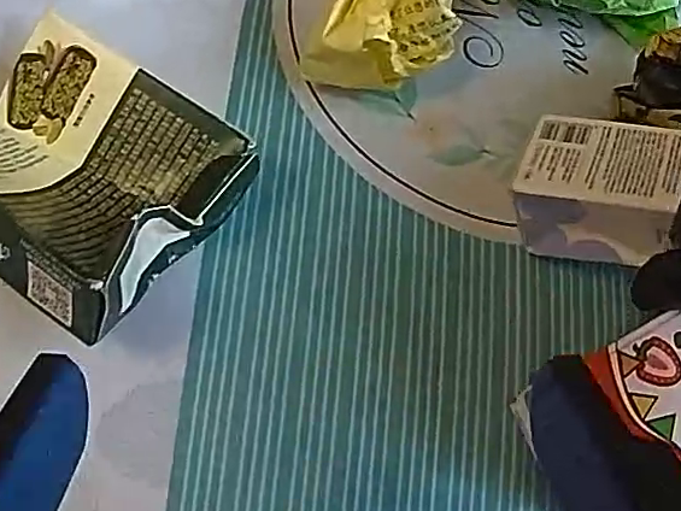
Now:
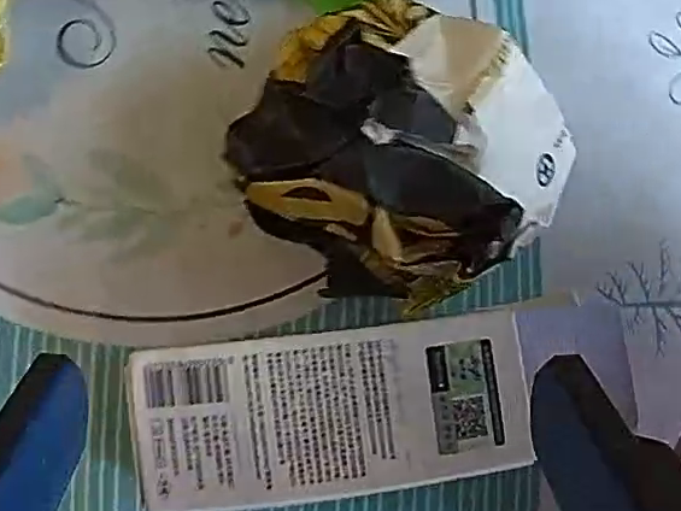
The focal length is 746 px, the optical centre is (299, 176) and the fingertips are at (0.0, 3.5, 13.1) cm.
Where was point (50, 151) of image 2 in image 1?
[471, 119]
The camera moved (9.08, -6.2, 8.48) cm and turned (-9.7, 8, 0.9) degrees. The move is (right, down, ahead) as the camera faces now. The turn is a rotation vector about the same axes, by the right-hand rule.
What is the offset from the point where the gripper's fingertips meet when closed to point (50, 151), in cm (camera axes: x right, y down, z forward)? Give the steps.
In image 1: (471, 119)
Lens distortion: small
Corrected for the turn = (471, 119) rotated by (9.7, -8, -0.9) degrees = (365, -10)
Shift in x = 365 − 50 = 315 px
Pixels from centre = 365 − 299 = 66 px
Depth = (focal length × move right − pixels from centre × move ahead) ÷ shift = (746 × 9.08 − 66 × 8.48) ÷ 315 = (6773.68 − 559.68) ÷ 315 = 6214 ÷ 315 = 19.7 cm
Right of the camera ≈ -6.9 cm
Down from the camera ≈ -0.7 cm
From the fingertips = (right, down, depth) − fingertips = (-6.9, -0.7, 19.7) − (0.0, 3.5, 13.1) = (-6.9, -4.2, 6.6) cm
Between the fingers? no
